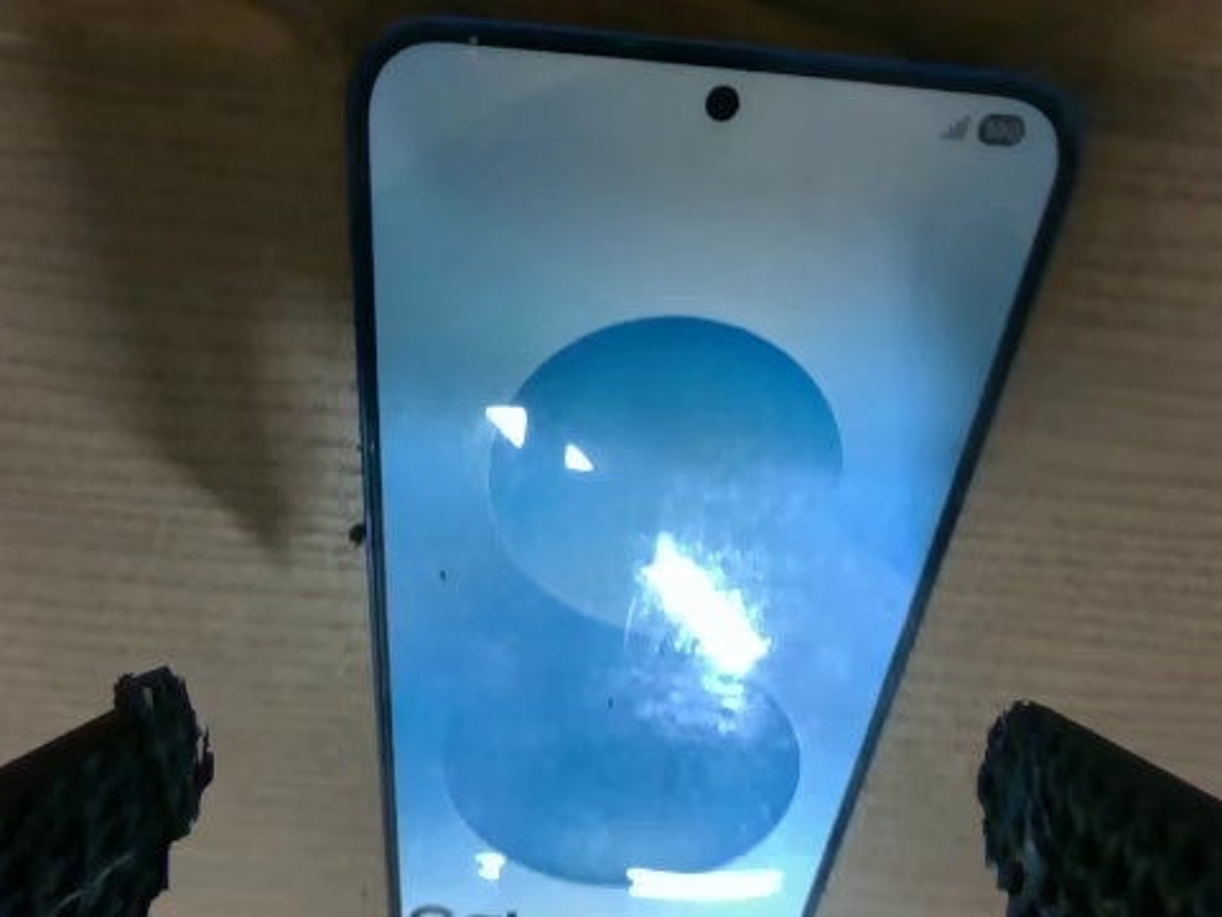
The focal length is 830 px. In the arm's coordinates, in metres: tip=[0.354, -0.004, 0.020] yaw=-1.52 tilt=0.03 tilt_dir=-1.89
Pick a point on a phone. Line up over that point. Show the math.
Phone: pixel (698, 240)
Going straight down, the gripper lands at: (577, 619)
Gap right in the picture ≈ 0.013 m
Gap up in the picture ≈ 0.053 m
Picture right, in the arm's axes = (cos(yaw), sin(yaw)) = (cos(-1.52), sin(-1.52)) = (0.051, -0.999)
Picture up, in the arm's axes = (-sin(yaw), cos(yaw)) = (0.999, 0.051)
Move = gap right * picture right + gap up * picture up = 0.013 * (0.051, -0.999) + 0.053 * (0.999, 0.051) = (0.054, -0.010) m
Target = tip + move = (0.354, -0.004) + (0.054, -0.010) = (0.408, -0.014) m
Distance to move = sqrt(0.054^2 + (-0.010)^2) = 0.055 m
Already lined up (within 0.02 m)? 0.055 >= 0.02, so no
